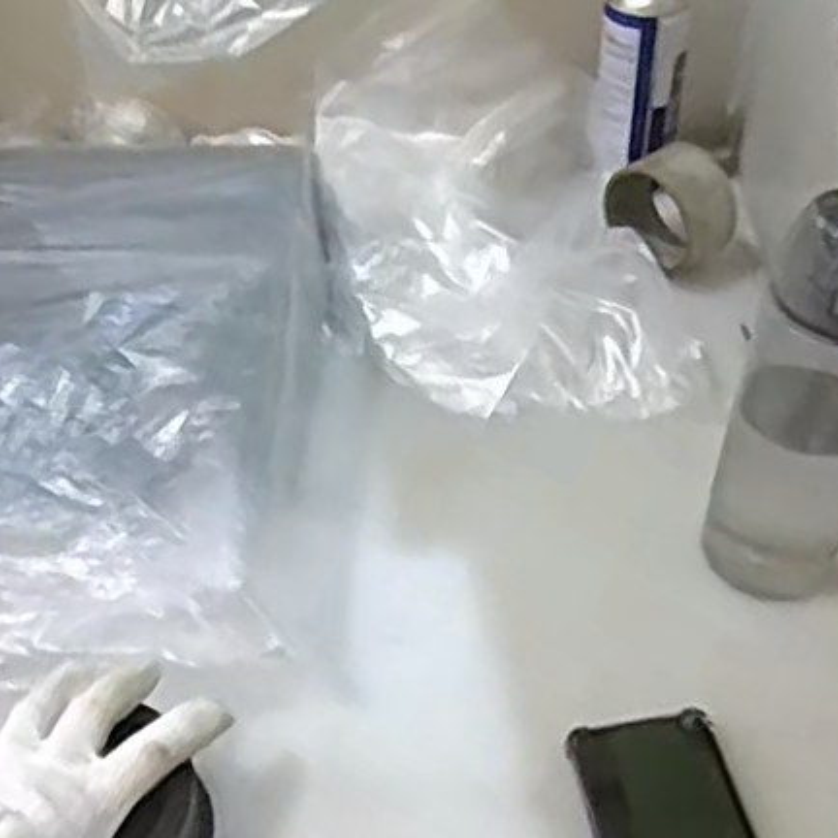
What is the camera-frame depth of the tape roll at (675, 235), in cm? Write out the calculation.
Edges: (609, 227), (713, 156)
True span parallel to the image plane ≈ 9.0 cm
Span in pixels = √((713 − 609)² + (227 − 156)²) = 126 px
Focal length ≈ 1130 px
Distance from the camera = focal length × true span ÷ span in pixels = 1130 × 9.0 ÷ 126 = 80.7 cm
